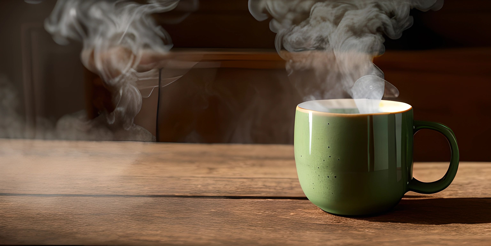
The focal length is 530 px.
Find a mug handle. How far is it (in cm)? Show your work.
Pixel: (451, 168)
Edges: (433, 193), (441, 123)
Span in pixels = √((441 - 433)² + (193 - 123)²) = 70 px
Real span ≈ 5.3 cm
Depth = focal length · real span / span in pixels = 530 · 5.3 / 70 = 40.1 cm
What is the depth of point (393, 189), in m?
0.39
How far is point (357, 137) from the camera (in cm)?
37.9
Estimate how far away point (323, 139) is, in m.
0.39
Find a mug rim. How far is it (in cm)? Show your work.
Pixel: (352, 115)
Edges: (296, 109), (411, 108)
Span in pixels = √((411 - 296)² + (109 - 108)²) = 115 px
Real span ≈ 8.8 cm
Depth = focal length · real span / span in pixels = 530 · 8.8 / 115 = 40.6 cm
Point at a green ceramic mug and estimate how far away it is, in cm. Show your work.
Pixel: (362, 155)
Edges: (295, 149), (457, 164)
Span in pixels = √((457 - 295)² + (164 - 149)²) = 163 px
Real span ≈ 11.9 cm
Depth = focal length · real span / span in pixels = 530 · 11.9 / 163 = 38.7 cm
